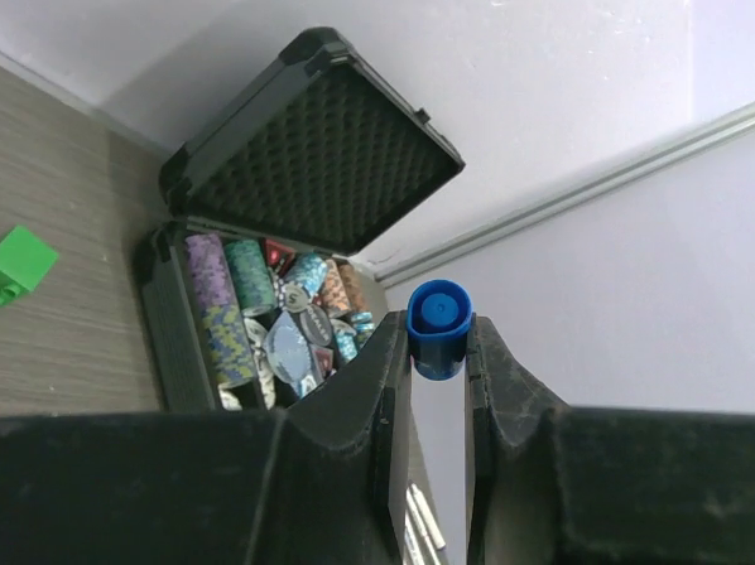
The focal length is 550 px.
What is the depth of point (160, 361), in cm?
45.1
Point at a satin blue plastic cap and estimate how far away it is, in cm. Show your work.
Location: (441, 305)
Edge pixels: (439, 280), (439, 378)
Apparent size = 378 − 280 = 98 px
Real size ≈ 2.5 cm
Depth = focal length × real size / apparent size = 550 × 2.5 / 98 = 14.0 cm
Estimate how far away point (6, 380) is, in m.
0.349
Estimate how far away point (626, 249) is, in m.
0.863
